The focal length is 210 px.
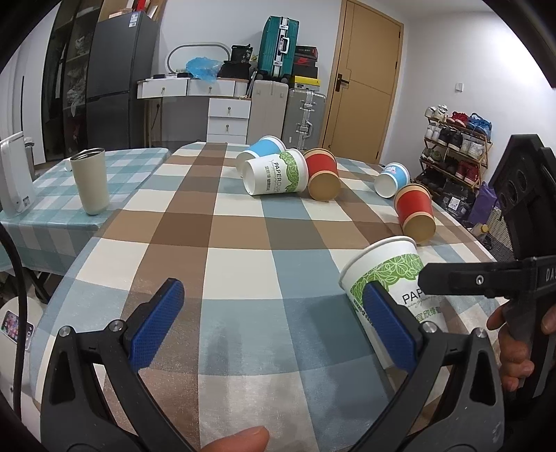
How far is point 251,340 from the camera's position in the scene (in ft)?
0.473

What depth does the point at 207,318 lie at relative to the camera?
155 mm

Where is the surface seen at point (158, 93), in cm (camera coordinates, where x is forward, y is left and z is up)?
(146.6, 103.1, 114.1)

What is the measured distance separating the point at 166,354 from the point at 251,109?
1.884 metres

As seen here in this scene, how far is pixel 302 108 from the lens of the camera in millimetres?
1698

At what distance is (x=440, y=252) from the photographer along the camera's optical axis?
28.3cm

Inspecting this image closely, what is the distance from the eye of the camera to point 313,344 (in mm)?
147

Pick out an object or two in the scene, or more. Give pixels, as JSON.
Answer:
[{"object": "white appliance", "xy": [14, 177]}, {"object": "pale blue checked cloth", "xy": [52, 187]}, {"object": "beige tumbler", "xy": [89, 180]}]

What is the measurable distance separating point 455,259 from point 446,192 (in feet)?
5.810

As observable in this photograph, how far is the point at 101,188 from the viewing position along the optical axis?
0.383 m

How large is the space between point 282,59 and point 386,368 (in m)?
2.084

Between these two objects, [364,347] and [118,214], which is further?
[118,214]

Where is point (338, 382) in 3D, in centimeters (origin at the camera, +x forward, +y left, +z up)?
(11.7, -4.7, -11.8)

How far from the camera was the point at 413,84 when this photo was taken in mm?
2092

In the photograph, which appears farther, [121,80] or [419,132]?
[419,132]

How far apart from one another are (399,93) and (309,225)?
343.2 cm

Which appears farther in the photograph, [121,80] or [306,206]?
[121,80]

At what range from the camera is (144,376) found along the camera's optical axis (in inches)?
3.82
